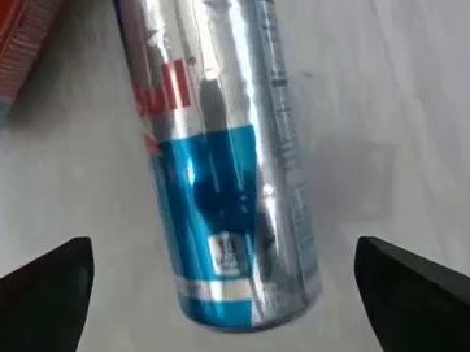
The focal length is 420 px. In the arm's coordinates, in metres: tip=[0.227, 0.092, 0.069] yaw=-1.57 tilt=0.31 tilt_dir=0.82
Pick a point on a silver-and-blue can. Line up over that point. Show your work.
Silver-and-blue can: pixel (218, 148)
Where the gripper would land: (242, 231)
Offset right in the image ≈ -0.008 m
Offset up in the image ≈ 0.026 m
Image right, in the arm's axes = (cos(yaw), sin(yaw)) = (cos(-1.57), sin(-1.57)) = (0.001, -1.000)
Image up, in the arm's axes = (-sin(yaw), cos(yaw)) = (1.000, 0.001)
Move = offset right × image right + offset up × image up = -0.008 × (0.001, -1.000) + 0.026 × (1.000, 0.001) = (0.026, 0.008) m
Target = tip + move = (0.227, 0.092) + (0.026, 0.008) = (0.253, 0.100) m
Distance to move = √(0.026² + 0.008²) = 0.027 m
Already lined up (within 0.02 m)? 0.027 ≥ 0.02, so no
